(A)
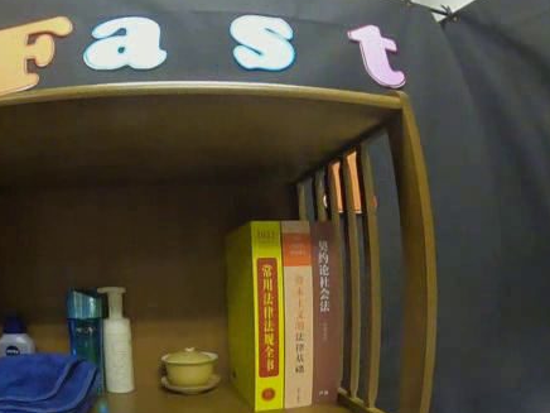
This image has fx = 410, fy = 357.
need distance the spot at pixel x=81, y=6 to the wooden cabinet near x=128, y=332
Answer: Straight line: 1187 mm.
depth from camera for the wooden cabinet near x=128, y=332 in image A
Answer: I'd estimate 624 mm.
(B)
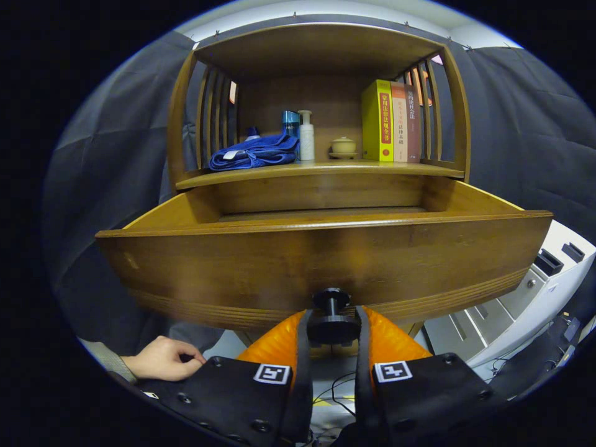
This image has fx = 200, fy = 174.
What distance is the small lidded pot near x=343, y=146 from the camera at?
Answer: It's 592 mm away.
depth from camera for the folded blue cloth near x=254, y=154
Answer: It's about 432 mm away.
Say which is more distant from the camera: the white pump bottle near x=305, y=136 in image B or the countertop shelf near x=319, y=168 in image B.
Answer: That would be the white pump bottle.
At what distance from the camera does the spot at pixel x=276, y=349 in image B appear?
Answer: About 90 mm from the camera.
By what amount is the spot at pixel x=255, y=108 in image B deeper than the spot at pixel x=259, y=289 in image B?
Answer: The spot at pixel x=255, y=108 in image B is farther by 475 mm.
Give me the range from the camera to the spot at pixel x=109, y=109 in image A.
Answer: Estimated at 412 mm.
